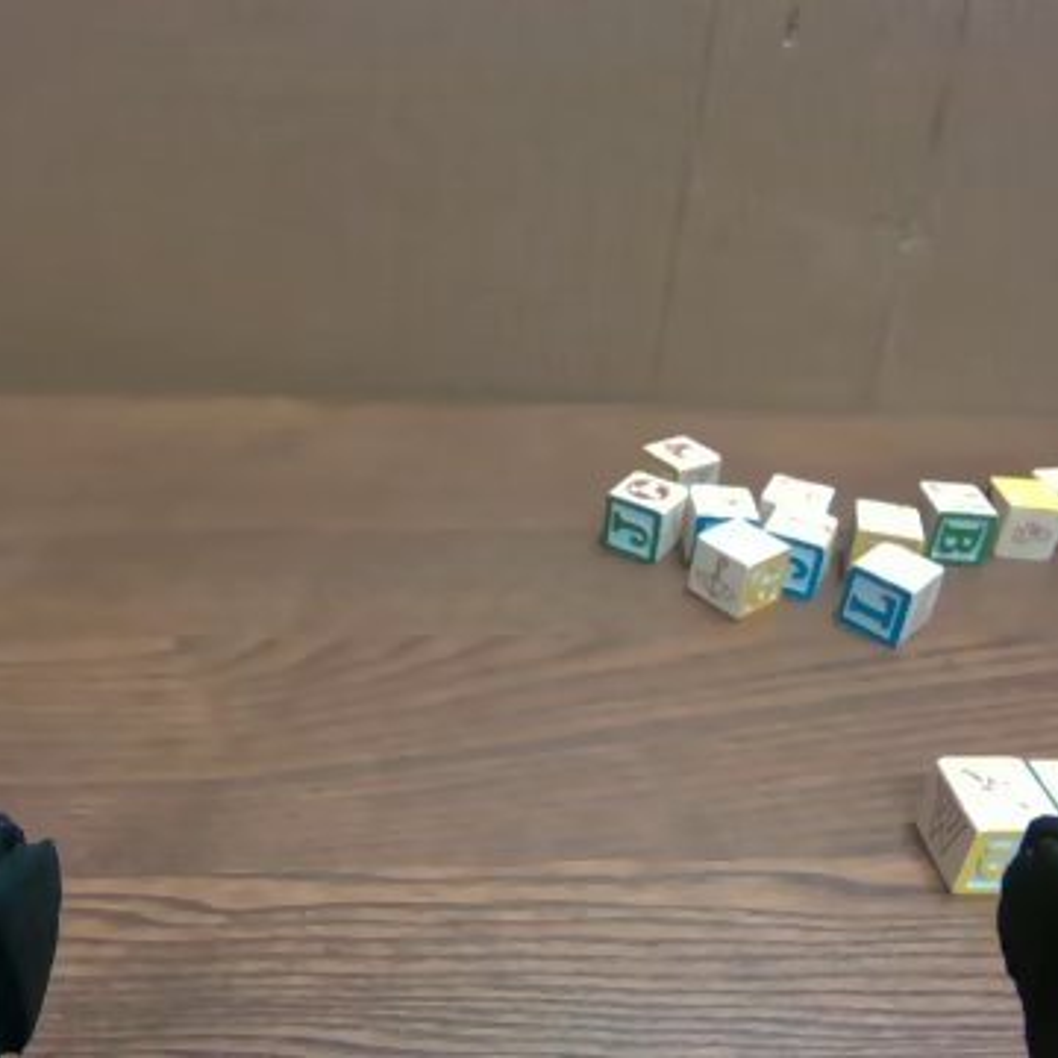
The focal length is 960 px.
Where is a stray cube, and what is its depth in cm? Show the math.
Location: (980, 806)
Endpoints: (939, 867), (1015, 759)
Apparent span = √((1015 - 939)² + (867 - 759)²) = 132 px
Physical span ≈ 4.3 cm
Distance = focal length × physical span / apparent span = 960 × 4.3 / 132 = 31.3 cm
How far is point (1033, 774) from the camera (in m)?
0.304
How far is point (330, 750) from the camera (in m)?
0.339
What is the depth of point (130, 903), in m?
0.280
